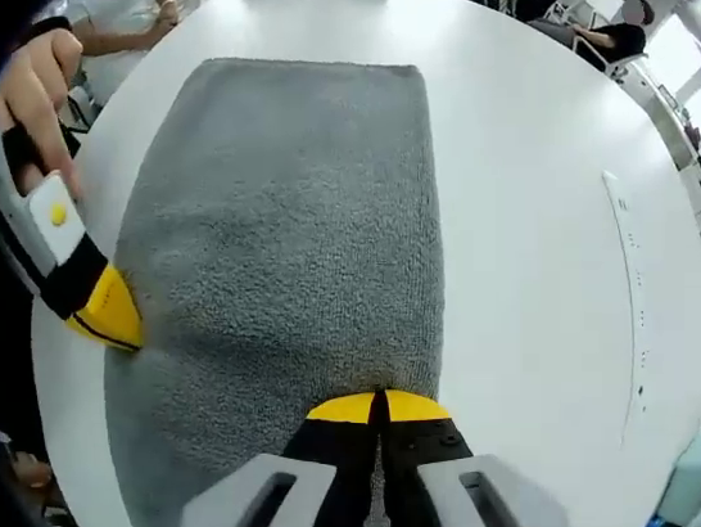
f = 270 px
line length the grey towel at (292, 216) to the white table at (550, 163) = 8.4 inches
further back: the white table at (550, 163) or the surface at (235, 230) = the white table at (550, 163)
depth gap the surface at (460, 125) vs the surface at (152, 221) = 2.0 inches
camera depth of the grey towel at (292, 216) = 5.0 inches
the surface at (502, 244) distance to camera = 5.8 inches
closer: the surface at (543, 392) or the surface at (285, 90) = the surface at (543, 392)
estimated depth of the surface at (475, 108) = 7.2 inches
